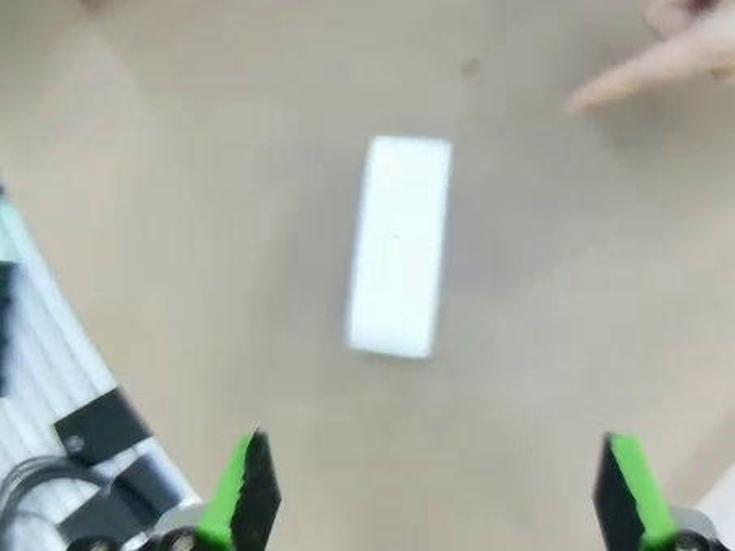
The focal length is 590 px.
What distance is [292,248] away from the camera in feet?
1.368

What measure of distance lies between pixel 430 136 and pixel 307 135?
3.57 inches

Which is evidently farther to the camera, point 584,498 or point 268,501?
point 584,498

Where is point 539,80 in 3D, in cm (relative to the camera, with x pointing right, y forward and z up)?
(13.1, 42.3, 15.1)

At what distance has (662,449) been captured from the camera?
0.385m

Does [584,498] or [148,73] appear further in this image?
[148,73]

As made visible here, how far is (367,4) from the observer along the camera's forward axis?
0.439 m

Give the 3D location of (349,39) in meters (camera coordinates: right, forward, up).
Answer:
(-0.016, 0.435, 0.184)

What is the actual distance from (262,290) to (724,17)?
0.335 meters

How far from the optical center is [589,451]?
38.9cm

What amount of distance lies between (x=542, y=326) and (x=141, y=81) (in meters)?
0.366

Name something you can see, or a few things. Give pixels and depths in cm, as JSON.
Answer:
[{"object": "clock", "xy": [398, 243], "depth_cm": 34.0}]

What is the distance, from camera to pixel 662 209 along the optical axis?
15.95 inches

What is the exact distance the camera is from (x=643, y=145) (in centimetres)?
41.2

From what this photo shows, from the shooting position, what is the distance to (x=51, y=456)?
20.91 inches

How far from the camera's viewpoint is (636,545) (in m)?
0.095

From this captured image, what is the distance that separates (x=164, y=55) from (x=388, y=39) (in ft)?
0.602
